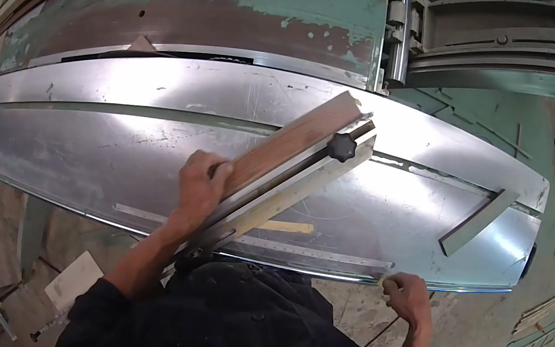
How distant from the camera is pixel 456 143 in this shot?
47.3 centimetres

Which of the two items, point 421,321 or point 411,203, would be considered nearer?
point 421,321

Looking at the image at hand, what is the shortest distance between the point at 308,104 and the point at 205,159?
0.22 m

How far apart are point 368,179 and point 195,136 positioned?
1.163 feet

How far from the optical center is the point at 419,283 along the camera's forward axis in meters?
0.40

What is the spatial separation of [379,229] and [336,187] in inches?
5.26

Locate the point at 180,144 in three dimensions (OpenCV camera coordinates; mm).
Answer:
(-197, -61, 489)

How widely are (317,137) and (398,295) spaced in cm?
34.3

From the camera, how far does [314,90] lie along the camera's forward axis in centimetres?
47.1

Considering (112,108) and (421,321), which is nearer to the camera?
(421,321)

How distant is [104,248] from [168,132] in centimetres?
141.1

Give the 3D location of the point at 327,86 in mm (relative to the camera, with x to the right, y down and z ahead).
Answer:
(97, -170, 470)

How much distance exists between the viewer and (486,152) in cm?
46.7

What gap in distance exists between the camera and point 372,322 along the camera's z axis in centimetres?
153.0

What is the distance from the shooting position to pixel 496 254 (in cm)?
49.3

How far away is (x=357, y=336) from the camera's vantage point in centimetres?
154.7

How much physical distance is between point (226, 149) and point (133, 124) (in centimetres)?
22.4

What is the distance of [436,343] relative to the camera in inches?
59.79

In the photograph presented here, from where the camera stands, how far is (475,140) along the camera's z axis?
0.46 m

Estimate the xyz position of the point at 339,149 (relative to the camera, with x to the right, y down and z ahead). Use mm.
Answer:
(96, -39, 388)
